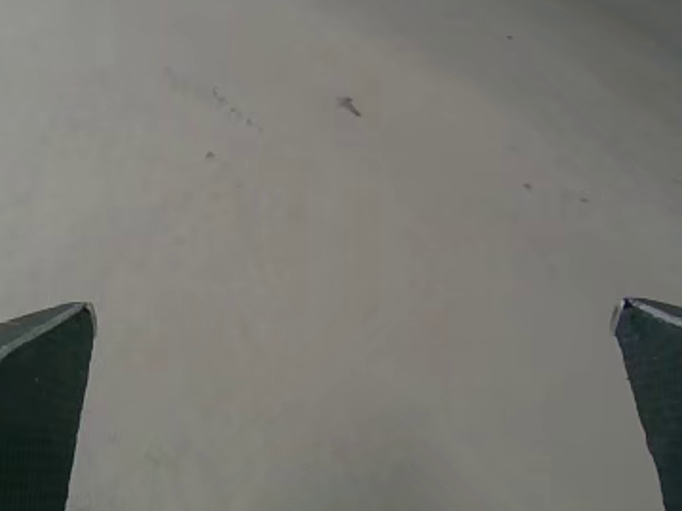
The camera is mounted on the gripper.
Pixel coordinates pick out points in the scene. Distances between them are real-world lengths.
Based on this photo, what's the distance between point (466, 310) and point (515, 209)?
About 1.9 inches
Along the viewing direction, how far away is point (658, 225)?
About 9.2 inches
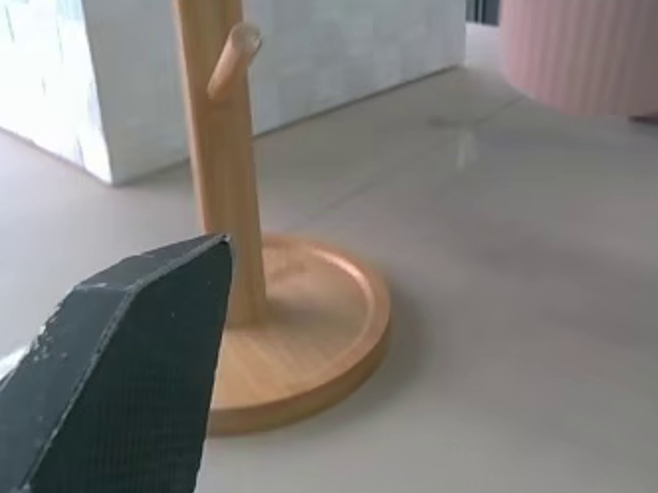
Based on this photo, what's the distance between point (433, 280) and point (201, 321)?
About 11.1 inches
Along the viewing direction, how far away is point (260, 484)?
About 10.4 inches
